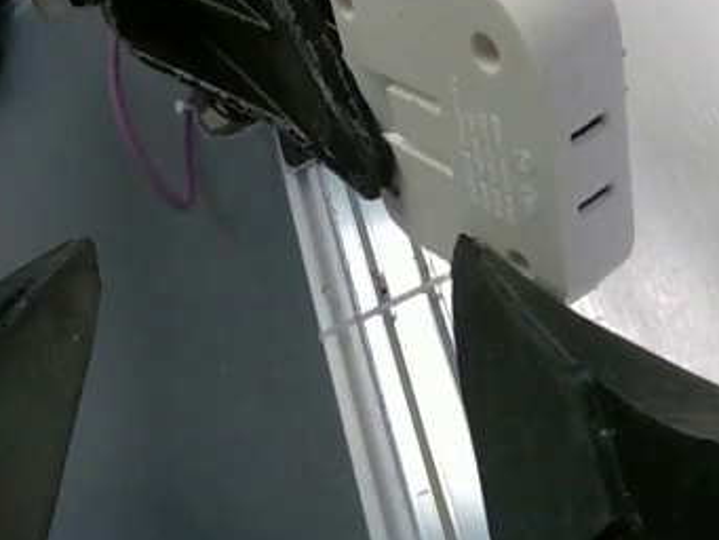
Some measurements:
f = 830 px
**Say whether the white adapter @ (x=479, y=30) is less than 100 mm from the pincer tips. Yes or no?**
yes

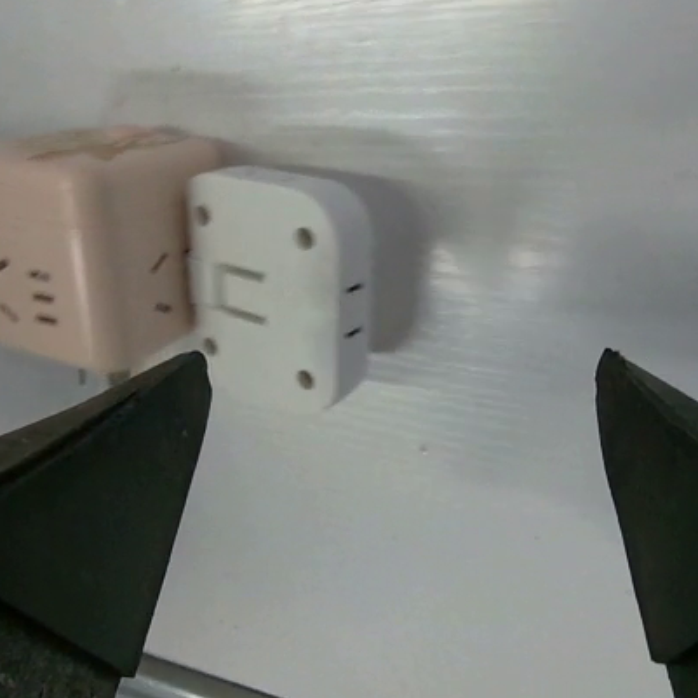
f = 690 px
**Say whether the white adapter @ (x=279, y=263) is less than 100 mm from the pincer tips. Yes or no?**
yes

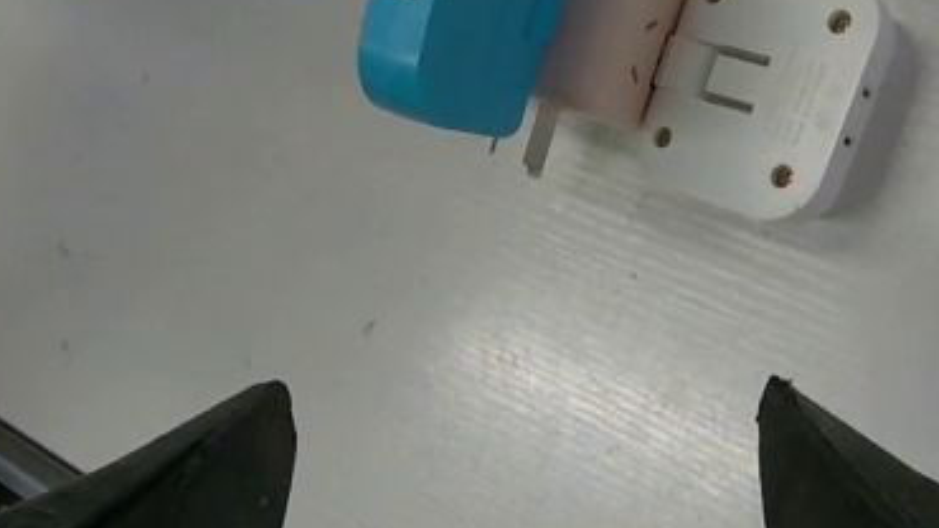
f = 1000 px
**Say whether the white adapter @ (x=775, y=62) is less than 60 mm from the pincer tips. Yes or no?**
no

